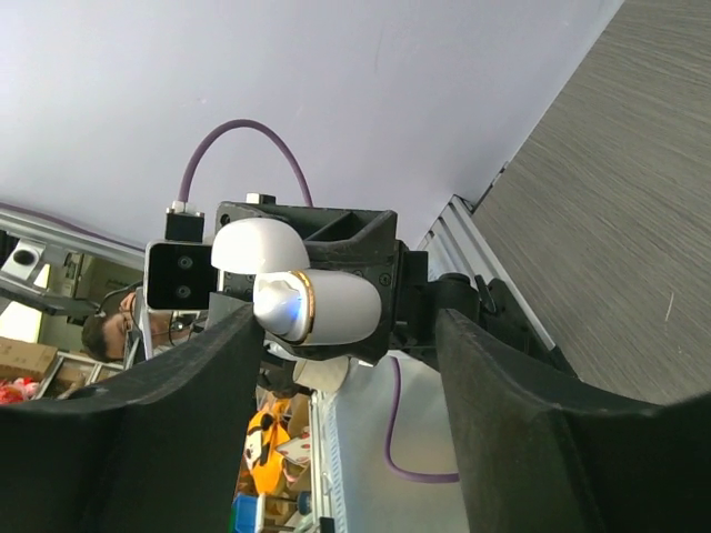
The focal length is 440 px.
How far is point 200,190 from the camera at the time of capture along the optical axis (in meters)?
0.66

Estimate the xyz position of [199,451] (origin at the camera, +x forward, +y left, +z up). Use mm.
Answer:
(91, 33, -39)

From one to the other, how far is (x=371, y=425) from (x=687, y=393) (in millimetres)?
483

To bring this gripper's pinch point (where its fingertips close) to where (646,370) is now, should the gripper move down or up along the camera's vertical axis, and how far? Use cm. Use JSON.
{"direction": "down", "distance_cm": 6.6}

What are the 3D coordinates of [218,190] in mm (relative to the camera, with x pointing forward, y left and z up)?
(665, 213, 116)

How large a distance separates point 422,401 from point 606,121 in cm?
41.3

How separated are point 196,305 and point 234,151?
1.369ft

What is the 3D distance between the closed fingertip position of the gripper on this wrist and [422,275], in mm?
234

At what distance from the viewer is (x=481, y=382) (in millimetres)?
97

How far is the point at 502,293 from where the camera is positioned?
0.52 meters

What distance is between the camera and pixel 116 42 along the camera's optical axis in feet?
1.75

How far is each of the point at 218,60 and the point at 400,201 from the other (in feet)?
1.09

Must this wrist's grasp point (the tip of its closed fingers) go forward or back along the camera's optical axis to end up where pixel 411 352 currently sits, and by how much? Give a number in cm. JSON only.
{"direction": "forward", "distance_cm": 25.7}

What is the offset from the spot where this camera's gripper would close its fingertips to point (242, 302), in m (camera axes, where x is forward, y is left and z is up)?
(0.077, 0.057, -0.001)

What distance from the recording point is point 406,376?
66.7 cm

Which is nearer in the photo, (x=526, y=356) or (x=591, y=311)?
(x=526, y=356)

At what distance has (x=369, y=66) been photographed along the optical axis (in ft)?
1.90

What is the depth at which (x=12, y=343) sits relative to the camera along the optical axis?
10.603 feet

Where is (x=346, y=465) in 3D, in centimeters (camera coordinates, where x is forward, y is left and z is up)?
(74.7, 1.9, -34.5)

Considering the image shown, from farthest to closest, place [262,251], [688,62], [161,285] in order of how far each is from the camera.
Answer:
[688,62], [161,285], [262,251]

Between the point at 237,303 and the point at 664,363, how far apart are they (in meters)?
0.33

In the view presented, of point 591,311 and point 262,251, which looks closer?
point 262,251

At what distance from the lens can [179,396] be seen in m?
0.08

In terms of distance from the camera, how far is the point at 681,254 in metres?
0.35

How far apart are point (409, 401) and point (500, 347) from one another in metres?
0.56

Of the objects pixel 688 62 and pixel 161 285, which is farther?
pixel 688 62

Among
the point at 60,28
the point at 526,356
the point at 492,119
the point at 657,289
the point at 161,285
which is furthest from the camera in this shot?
the point at 492,119
